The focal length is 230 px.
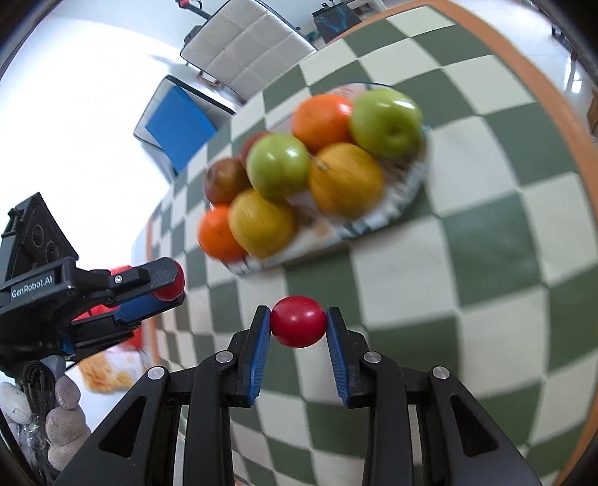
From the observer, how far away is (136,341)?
585 mm

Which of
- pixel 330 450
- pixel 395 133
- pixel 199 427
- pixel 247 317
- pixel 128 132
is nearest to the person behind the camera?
pixel 199 427

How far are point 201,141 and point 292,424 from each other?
990 mm

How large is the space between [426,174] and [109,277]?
0.27 meters

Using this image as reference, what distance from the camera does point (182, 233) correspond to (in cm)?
41.5

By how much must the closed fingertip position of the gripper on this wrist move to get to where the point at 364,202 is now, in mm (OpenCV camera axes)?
(46, -72, 24)

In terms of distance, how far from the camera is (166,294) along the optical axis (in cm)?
16.6

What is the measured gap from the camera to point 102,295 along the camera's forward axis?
136mm

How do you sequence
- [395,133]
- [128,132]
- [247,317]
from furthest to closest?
[128,132], [247,317], [395,133]

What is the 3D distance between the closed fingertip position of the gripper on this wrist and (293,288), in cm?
10.4

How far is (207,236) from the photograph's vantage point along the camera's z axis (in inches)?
9.15

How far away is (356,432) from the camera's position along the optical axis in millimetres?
169

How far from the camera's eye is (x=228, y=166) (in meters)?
0.23

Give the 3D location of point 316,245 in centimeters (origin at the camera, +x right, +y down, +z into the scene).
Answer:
(1.6, -0.7, 19.0)

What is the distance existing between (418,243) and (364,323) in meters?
0.08

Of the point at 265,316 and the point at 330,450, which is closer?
the point at 265,316

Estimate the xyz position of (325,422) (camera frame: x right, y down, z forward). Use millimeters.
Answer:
(30, 174, 190)

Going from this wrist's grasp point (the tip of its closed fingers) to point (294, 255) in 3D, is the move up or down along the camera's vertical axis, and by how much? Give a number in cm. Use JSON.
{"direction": "up", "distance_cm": 3.5}

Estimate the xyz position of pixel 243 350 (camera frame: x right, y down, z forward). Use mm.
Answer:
(-20, 37, 80)

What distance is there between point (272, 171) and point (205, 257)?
0.767 ft

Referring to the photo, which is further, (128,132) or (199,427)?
(128,132)

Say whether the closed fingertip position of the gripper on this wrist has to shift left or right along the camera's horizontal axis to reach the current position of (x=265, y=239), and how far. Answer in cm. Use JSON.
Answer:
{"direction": "left", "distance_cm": 2.8}

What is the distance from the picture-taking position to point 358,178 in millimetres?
143

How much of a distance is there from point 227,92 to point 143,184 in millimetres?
1187

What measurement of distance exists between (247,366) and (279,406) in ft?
0.69

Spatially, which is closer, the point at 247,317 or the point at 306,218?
the point at 306,218

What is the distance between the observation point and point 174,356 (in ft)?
1.36
